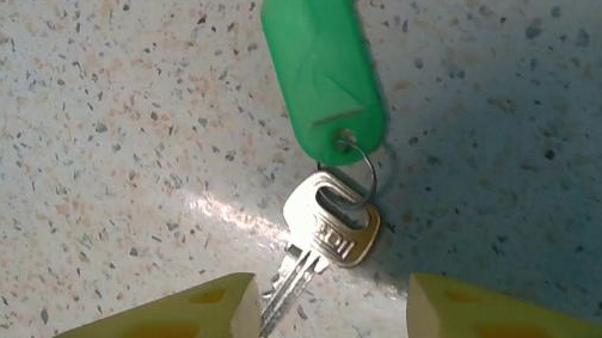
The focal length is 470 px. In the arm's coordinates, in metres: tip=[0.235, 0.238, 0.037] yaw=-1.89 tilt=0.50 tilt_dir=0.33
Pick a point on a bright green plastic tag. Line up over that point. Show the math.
Bright green plastic tag: pixel (321, 65)
Where the gripper would land: (364, 254)
Offset right in the image ≈ -0.009 m
Offset up in the image ≈ 0.047 m
Image right, in the arm's axes = (cos(yaw), sin(yaw)) = (cos(-1.89), sin(-1.89)) = (-0.314, -0.949)
Image up, in the arm's axes = (-sin(yaw), cos(yaw)) = (0.949, -0.314)
Move = offset right × image right + offset up × image up = -0.009 × (-0.314, -0.949) + 0.047 × (0.949, -0.314) = (0.047, -0.006) m
Goal = tip + move = (0.235, 0.238) + (0.047, -0.006) = (0.282, 0.232) m
Length of the move = √(0.047² + (-0.006)²) = 0.047 m
Already lined up (within 0.02 m)? 0.047 ≥ 0.02, so no
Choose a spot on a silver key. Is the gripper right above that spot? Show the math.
Silver key: pixel (330, 226)
Where the gripper would land: (364, 254)
Offset right in the image ≈ -0.009 m
Offset up in the image ≈ 0.007 m
Image right, in the arm's axes = (cos(yaw), sin(yaw)) = (cos(-1.89), sin(-1.89)) = (-0.314, -0.949)
Image up, in the arm's axes = (-sin(yaw), cos(yaw)) = (0.949, -0.314)
Move = offset right × image right + offset up × image up = -0.009 × (-0.314, -0.949) + 0.007 × (0.949, -0.314) = (0.009, 0.006) m
Goal = tip + move = (0.235, 0.238) + (0.009, 0.006) = (0.244, 0.244) m
Length of the move = √(0.009² + 0.006²) = 0.011 m
Lined up (within 0.02 m)? 0.011 < 0.02, so yes
